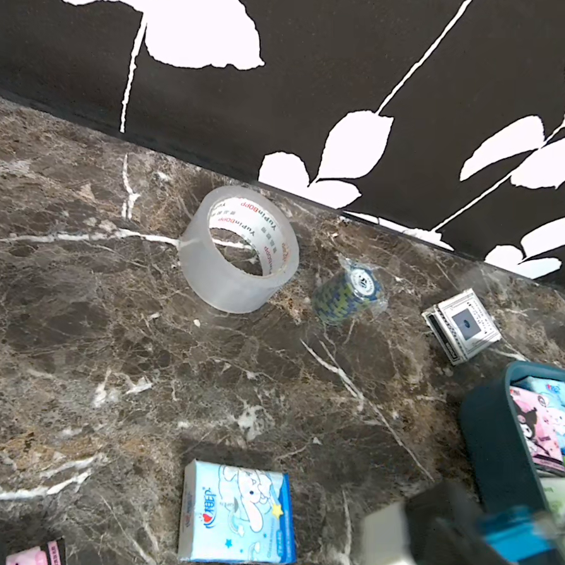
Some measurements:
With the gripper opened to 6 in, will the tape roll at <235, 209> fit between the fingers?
yep
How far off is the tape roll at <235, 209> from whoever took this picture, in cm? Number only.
39.2
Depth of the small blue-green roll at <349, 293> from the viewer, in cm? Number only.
38.5
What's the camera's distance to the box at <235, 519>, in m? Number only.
0.269
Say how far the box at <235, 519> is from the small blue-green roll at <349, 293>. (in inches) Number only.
8.2
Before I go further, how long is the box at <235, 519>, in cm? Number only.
7.5
